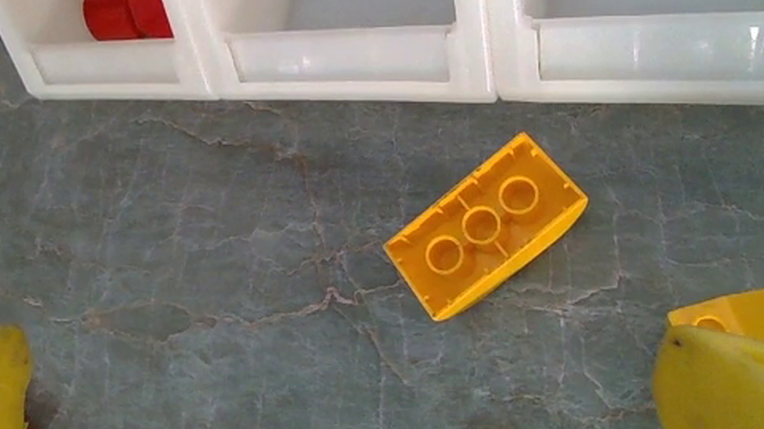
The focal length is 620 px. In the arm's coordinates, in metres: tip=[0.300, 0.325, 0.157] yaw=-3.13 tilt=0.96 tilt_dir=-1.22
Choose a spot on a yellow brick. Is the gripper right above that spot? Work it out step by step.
Yellow brick: pixel (486, 224)
Going straight down, the gripper lands at: (520, 384)
Gap right in the image: about -0.001 m
Gap up in the image: about 0.049 m
Image right, in the arm's axes = (cos(yaw), sin(yaw)) = (cos(-3.13), sin(-3.13)) = (-1.000, -0.012)
Image up, in the arm's axes = (-sin(yaw), cos(yaw)) = (0.012, -1.000)
Move = gap right * image right + gap up * image up = -0.001 * (-1.000, -0.012) + 0.049 * (0.012, -1.000) = (0.002, -0.049) m
Target = tip + move = (0.300, 0.325) + (0.002, -0.049) = (0.302, 0.276) m
Length of the move = sqrt(0.002^2 + (-0.049)^2) = 0.049 m
Lined up (within 0.02 m)? 0.049 >= 0.02, so no
